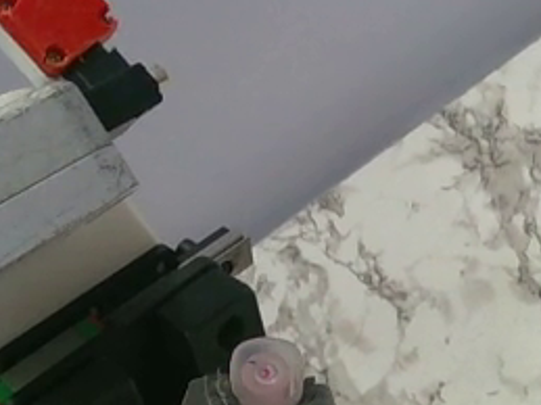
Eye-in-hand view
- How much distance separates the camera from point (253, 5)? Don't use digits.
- Twenty-six inches
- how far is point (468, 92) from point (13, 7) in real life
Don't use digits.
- Twenty-two inches
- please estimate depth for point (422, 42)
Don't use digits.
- Twenty-eight inches
